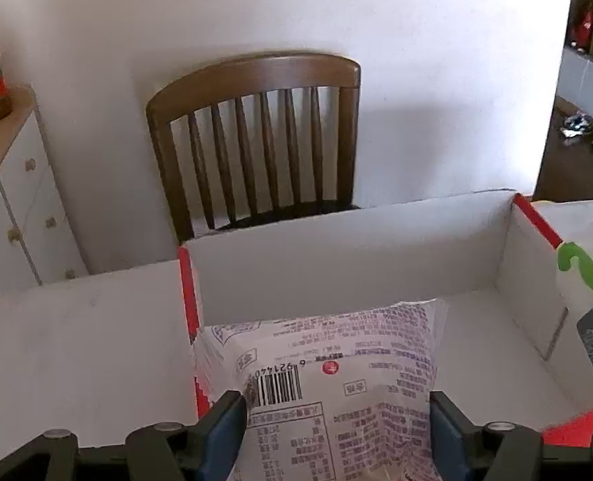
Looking at this photo, what's the depth of the white snack packet @ (332, 391)? Round it.
=> Around 13 cm.
Need to know the nearer one: the spot at pixel (415, 15) or the open cardboard box @ (359, 250).
=> The open cardboard box @ (359, 250), I think.
How far is the spot at pixel (214, 436) from me, looking through this camera? Round it.
=> Somewhere near 10 cm.
